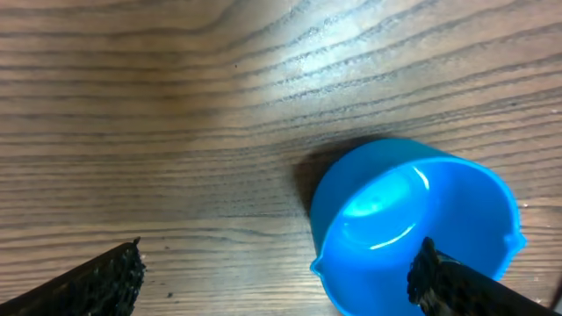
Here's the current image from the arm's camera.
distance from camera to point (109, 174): 14.7 centimeters.
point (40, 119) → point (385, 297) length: 19.2 centimeters.
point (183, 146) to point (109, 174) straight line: 4.2 centimeters.
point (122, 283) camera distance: 8.5 centimeters.
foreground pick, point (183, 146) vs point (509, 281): Point (183, 146).
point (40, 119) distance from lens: 13.5 centimeters.
